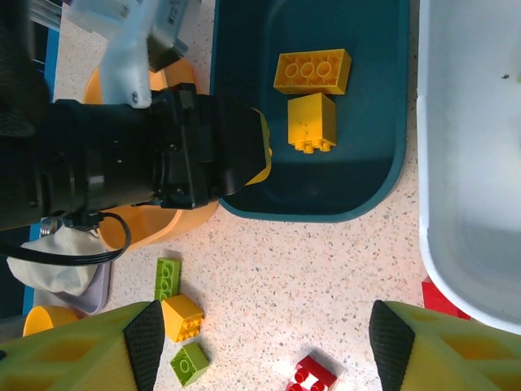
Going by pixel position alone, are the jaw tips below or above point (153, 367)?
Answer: above
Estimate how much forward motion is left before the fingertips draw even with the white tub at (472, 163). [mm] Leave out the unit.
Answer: 144
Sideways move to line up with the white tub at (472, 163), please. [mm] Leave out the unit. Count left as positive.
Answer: -147
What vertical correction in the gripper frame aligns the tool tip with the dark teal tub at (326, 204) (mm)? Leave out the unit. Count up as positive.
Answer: -57
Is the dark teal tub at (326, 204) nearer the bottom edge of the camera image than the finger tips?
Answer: no
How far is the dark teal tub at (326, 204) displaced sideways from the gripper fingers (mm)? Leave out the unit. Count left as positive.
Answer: -55
